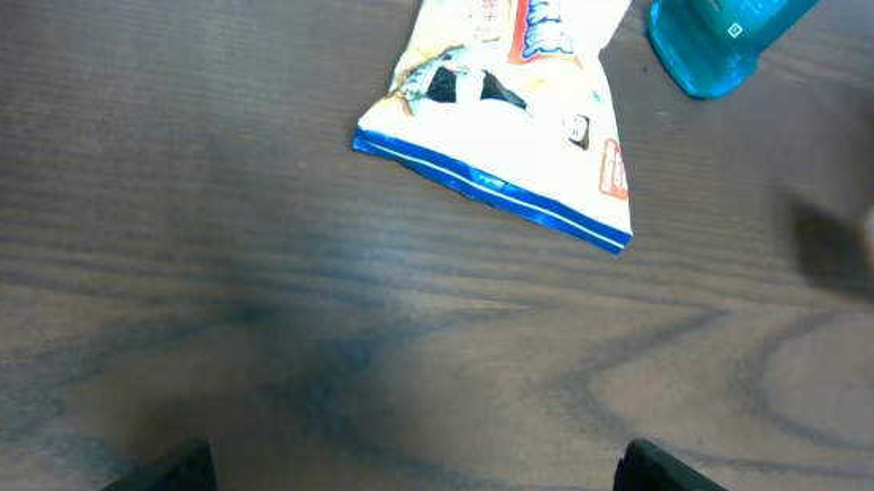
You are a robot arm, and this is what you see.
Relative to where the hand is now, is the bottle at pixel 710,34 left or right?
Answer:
right
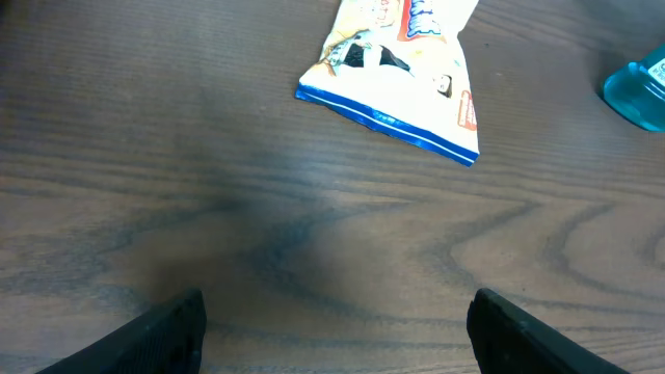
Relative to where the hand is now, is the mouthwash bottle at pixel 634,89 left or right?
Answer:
right
